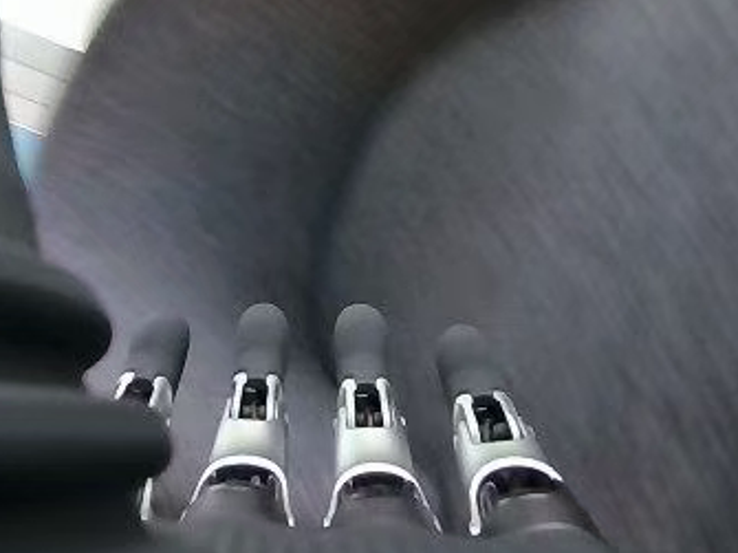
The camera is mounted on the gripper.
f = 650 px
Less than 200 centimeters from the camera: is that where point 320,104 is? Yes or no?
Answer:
yes
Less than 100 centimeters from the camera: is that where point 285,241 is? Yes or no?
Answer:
yes
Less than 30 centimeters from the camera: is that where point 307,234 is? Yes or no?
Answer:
no
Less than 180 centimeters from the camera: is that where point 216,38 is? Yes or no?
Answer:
yes
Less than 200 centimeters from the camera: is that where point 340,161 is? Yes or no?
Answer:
yes
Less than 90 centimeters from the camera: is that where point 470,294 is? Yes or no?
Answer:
yes
